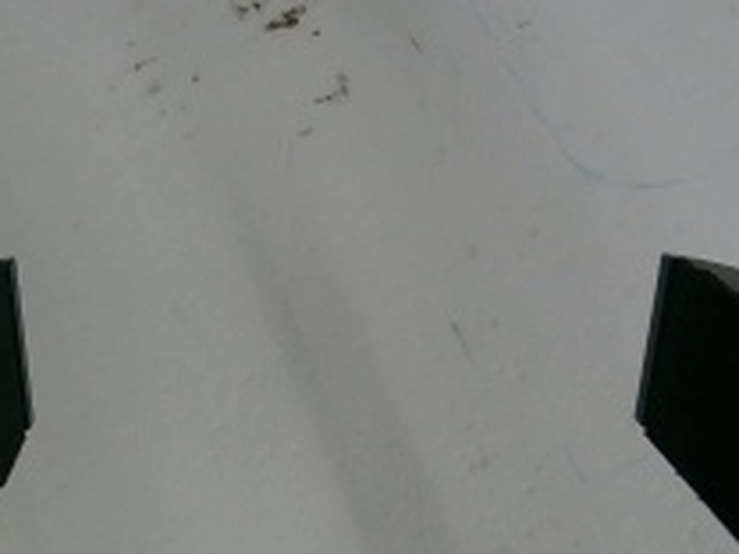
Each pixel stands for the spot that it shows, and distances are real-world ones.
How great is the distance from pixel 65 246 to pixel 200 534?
0.353ft

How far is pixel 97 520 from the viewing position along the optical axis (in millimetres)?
246

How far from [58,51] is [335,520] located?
0.19 metres

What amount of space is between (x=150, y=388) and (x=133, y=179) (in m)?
0.07

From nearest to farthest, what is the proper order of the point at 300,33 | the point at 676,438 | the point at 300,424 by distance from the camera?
the point at 676,438 < the point at 300,424 < the point at 300,33

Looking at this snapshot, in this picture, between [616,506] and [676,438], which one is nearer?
[676,438]

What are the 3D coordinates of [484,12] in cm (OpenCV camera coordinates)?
(4.1, -9.6, 28.6)

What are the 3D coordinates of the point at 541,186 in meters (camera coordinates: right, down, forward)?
(0.058, -0.032, 0.278)

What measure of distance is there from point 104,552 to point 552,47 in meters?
0.23

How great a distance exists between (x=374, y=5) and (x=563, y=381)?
0.15 meters

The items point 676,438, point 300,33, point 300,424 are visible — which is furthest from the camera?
point 300,33

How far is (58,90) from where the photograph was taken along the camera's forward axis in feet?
0.87

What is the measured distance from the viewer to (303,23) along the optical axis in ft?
0.91

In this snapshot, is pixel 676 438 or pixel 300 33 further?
pixel 300 33

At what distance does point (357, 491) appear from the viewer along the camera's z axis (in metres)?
0.26

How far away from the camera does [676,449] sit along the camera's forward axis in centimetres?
10.3

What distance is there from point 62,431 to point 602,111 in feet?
0.71

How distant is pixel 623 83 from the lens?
28.8 cm

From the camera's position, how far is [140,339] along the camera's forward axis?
0.26 meters

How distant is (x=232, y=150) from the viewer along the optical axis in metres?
0.27

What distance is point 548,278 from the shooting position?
27.4cm

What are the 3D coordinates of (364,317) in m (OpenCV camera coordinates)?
(-0.003, 0.014, 0.265)

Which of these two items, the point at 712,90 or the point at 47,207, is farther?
the point at 712,90
